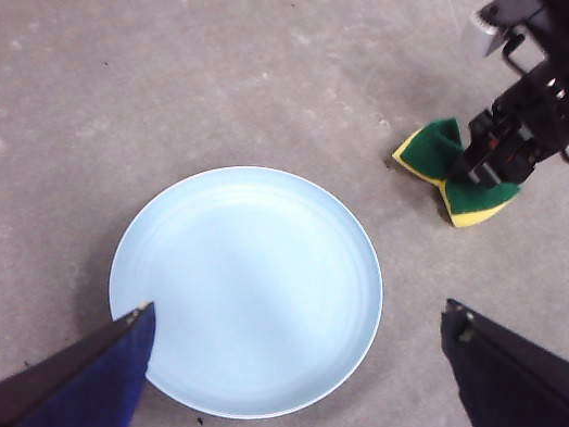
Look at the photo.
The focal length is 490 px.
camera depth of pixel [445, 389] (millimetres): 370
pixel [40, 397] distance to camera (millimetres): 70
estimated 3D distance, the cloth located at [435, 152] to the plate located at [247, 288] (millimetres): 215
relative depth the cloth located at [435, 152] wrt the plate located at [247, 288] (millimetres): 64
